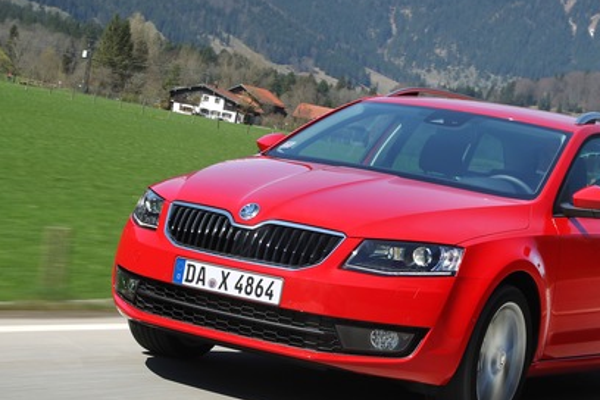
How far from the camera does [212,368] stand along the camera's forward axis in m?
7.75

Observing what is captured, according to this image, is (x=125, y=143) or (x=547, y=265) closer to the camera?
(x=547, y=265)

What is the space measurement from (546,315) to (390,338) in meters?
1.13

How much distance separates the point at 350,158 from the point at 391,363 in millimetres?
1634

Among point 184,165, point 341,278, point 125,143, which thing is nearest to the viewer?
point 341,278

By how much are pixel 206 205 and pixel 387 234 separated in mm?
908

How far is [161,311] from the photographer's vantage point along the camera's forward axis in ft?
22.3

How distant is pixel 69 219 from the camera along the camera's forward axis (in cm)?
2151

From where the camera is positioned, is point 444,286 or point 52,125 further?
point 52,125

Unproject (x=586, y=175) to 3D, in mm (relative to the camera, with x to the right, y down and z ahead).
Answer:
(1629, -138, 7818)

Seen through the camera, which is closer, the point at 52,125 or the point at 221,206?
the point at 221,206

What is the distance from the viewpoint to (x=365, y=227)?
632cm

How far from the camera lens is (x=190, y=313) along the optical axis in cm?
665

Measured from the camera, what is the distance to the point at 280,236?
6.39m

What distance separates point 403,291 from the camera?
631cm

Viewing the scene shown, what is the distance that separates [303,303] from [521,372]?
1404 mm

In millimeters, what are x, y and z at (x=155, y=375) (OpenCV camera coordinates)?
(-766, 930, 7332)

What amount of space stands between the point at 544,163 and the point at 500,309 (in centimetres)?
118

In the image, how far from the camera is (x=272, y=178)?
22.7ft

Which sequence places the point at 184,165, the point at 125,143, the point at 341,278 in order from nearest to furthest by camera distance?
the point at 341,278 < the point at 184,165 < the point at 125,143

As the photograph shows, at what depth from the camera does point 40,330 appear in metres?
8.55

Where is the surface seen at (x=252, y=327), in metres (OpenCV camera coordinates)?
(-0.22, 0.59, 6.46)

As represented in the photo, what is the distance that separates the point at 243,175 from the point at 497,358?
1.57 meters
